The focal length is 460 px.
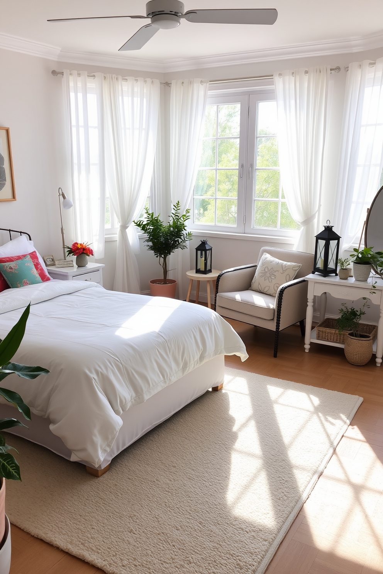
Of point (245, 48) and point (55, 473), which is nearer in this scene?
point (55, 473)

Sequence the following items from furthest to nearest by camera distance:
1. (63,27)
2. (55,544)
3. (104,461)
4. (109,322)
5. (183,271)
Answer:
(183,271) → (63,27) → (109,322) → (104,461) → (55,544)

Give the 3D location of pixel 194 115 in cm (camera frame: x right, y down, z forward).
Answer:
(3, -190, 505)

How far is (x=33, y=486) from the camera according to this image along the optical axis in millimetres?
2262

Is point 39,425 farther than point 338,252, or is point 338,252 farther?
point 338,252

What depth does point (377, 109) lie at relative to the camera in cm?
405

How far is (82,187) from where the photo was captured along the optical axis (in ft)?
15.8

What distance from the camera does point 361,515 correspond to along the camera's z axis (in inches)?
82.5

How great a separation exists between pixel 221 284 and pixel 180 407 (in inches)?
63.7

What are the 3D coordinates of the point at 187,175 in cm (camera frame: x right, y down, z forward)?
(-5, -128, 525)

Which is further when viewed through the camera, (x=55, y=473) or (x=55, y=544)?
(x=55, y=473)

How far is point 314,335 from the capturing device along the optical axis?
4129 mm

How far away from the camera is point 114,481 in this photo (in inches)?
90.9

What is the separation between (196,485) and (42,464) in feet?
2.73

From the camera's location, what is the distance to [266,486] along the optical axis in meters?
2.29

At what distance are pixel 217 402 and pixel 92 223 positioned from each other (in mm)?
2645

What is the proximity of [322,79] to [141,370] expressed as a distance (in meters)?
3.36

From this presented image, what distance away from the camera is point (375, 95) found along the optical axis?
404 cm

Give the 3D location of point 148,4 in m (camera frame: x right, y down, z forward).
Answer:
(-0.24, -1.55, 2.51)

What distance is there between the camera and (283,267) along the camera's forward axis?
4.23 m

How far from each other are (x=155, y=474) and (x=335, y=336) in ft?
7.22

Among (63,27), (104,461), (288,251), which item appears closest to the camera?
(104,461)

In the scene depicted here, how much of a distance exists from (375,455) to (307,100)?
10.8ft
